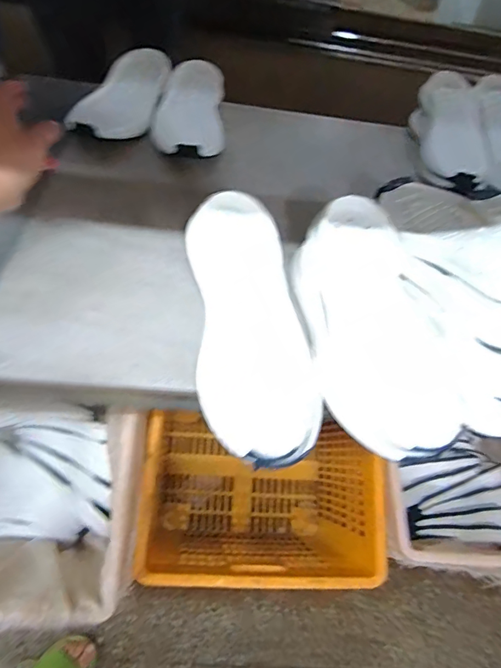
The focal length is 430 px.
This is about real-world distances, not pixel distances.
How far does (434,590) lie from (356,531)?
0.47 metres

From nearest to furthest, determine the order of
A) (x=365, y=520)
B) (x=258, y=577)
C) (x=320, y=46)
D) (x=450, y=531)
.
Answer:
(x=258, y=577) < (x=365, y=520) < (x=450, y=531) < (x=320, y=46)

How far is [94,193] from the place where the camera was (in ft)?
1.97

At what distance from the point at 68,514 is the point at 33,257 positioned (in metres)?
0.71

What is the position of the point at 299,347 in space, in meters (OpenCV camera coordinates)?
(0.051, 0.014, 0.456)

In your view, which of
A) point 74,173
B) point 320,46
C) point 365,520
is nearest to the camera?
point 74,173

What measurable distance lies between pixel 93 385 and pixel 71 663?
89.0cm

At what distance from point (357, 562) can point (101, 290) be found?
725 mm

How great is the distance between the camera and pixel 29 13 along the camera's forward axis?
3.931 ft

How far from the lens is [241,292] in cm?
46.4

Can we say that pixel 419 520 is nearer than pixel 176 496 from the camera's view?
Yes

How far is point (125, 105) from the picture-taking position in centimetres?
70.2

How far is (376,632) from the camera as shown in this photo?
44.37 inches

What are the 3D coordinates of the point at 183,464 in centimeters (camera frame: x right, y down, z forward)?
(-18.3, 35.6, 117.8)

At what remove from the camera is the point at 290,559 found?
36.46 inches

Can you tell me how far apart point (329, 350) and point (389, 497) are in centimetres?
53.2

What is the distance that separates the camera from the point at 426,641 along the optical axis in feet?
3.71

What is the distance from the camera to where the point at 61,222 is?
55.2cm

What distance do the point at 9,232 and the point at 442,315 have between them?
0.51 metres

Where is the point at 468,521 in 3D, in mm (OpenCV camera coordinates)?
(513, 440, 1017)

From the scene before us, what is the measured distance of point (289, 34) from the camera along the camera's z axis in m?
1.39

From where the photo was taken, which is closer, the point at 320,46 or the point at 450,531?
the point at 450,531

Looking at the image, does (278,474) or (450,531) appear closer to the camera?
(450,531)
